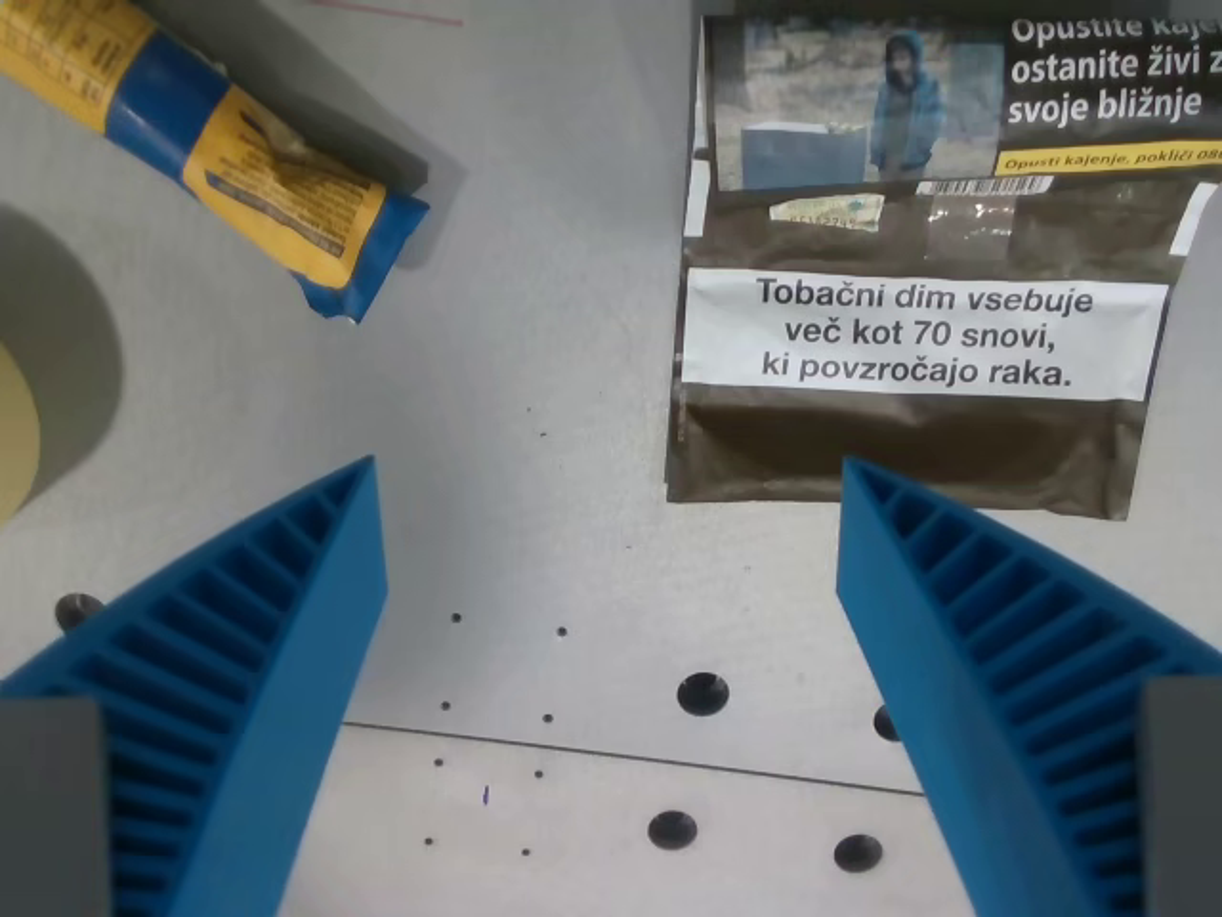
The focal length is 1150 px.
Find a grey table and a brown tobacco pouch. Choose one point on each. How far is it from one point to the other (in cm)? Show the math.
Grey table: at (554, 383), depth ≈ 35.3 cm
Brown tobacco pouch: at (917, 268), depth ≈ 33.4 cm
Difference in the image plane ≈ 11.0 cm
Depth difference = 35.3 - 33.4 = 1.9 cm
Distance = sqrt(difference in the image plane^2 + depth difference^2) = sqrt(11.0^2 + 1.9^2) = 11.2 cm
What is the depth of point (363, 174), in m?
0.32
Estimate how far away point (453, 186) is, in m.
0.33
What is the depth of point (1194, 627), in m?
0.39
